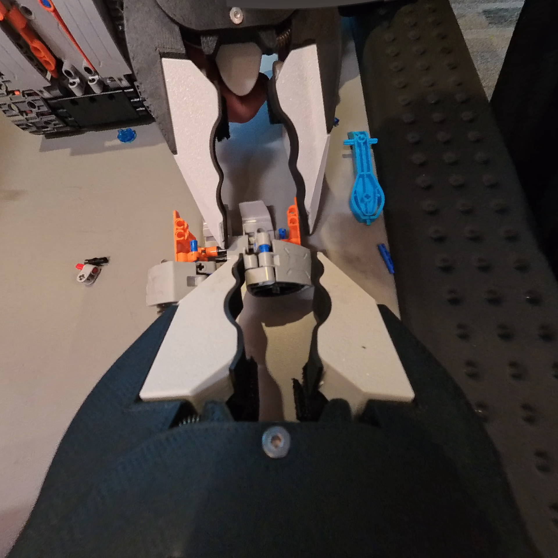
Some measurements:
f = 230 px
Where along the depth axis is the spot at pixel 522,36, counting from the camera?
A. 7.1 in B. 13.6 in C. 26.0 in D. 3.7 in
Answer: A
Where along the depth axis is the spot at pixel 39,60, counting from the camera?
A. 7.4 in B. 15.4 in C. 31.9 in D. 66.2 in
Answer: A
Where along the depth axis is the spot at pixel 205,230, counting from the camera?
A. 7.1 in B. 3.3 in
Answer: A
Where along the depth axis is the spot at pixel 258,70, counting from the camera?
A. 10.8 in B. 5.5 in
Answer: B
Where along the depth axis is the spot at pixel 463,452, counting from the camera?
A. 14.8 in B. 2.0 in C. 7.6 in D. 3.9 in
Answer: B
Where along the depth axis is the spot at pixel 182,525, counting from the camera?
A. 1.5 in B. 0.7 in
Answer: A
